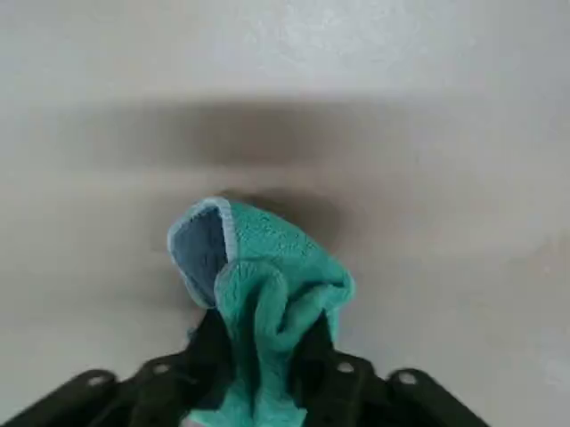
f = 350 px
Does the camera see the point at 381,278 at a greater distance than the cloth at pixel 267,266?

Yep.

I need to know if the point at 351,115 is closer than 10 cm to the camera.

Nope.

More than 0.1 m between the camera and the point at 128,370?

Yep.

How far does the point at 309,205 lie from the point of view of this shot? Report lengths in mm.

179 mm.

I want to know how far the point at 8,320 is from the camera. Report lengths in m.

0.211 m.

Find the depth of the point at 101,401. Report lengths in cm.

8.8 cm.

